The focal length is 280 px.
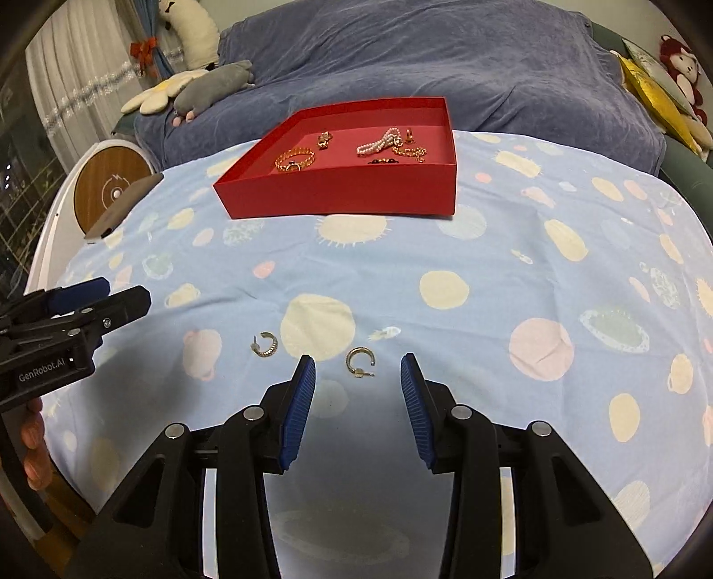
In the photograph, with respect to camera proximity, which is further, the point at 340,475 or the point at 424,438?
the point at 340,475

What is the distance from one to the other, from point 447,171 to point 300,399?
0.182 metres

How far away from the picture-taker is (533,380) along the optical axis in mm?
131

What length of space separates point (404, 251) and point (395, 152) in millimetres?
173

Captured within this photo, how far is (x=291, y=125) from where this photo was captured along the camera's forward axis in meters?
0.367

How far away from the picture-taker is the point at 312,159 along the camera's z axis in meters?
0.336

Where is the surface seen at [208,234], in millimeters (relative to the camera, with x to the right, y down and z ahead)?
(-169, -62, 274)

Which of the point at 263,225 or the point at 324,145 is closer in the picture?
the point at 263,225

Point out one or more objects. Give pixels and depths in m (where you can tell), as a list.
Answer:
- gold hoop earring [359,362]
- red tray [339,196]: 0.231 m

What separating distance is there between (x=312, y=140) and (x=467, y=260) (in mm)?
325

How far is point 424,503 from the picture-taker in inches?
4.06

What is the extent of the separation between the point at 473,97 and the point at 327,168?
69.7 centimetres

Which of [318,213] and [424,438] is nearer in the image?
[424,438]

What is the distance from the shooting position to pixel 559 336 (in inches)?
5.61

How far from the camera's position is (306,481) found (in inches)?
4.67

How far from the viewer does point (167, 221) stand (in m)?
0.320

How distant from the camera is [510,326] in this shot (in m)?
0.156

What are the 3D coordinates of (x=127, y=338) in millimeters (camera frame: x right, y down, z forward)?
(-229, 49, 199)
